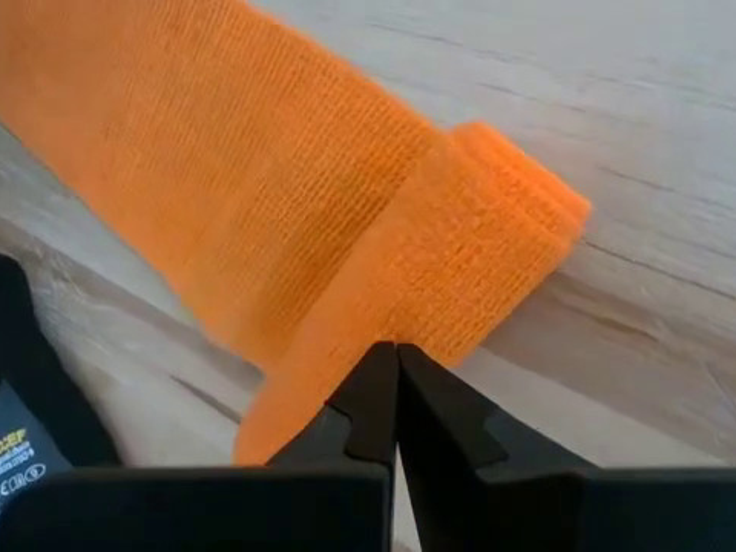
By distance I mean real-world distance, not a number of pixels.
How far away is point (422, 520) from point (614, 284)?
0.080m

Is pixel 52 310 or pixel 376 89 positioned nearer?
pixel 376 89

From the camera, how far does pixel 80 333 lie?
218mm

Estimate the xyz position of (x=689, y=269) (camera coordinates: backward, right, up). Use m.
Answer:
(-0.120, 0.076, 0.002)

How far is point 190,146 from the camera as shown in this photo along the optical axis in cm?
16.8

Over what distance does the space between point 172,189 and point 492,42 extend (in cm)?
11.6

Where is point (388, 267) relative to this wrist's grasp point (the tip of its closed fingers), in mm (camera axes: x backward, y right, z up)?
(-11, -1, 21)

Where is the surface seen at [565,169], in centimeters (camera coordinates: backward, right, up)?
(-12.7, 5.0, 2.7)

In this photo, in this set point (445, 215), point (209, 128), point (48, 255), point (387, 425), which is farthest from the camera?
point (48, 255)

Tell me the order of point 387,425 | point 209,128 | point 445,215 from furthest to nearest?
point 209,128
point 445,215
point 387,425

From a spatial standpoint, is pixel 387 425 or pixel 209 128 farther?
pixel 209 128

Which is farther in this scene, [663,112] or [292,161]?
[292,161]

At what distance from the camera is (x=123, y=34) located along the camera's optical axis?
0.171 metres

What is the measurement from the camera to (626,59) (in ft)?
0.387

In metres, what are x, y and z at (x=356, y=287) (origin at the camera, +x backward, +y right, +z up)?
(-0.126, -0.003, -0.003)

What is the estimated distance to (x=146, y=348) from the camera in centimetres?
20.1

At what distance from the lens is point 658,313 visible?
0.408 feet

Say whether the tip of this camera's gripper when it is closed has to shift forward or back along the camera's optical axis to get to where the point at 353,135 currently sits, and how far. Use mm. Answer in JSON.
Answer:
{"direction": "forward", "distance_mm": 32}

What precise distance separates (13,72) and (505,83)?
0.659 feet

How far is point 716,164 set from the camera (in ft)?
0.376

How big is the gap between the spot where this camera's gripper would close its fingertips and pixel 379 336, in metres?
0.015

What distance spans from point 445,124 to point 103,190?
0.451 ft

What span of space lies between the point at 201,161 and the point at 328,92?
5.4 cm

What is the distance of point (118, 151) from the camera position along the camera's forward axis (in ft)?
0.600

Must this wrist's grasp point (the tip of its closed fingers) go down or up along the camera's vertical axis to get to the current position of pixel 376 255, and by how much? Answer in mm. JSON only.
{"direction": "up", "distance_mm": 24}

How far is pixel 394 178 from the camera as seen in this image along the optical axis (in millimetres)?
139
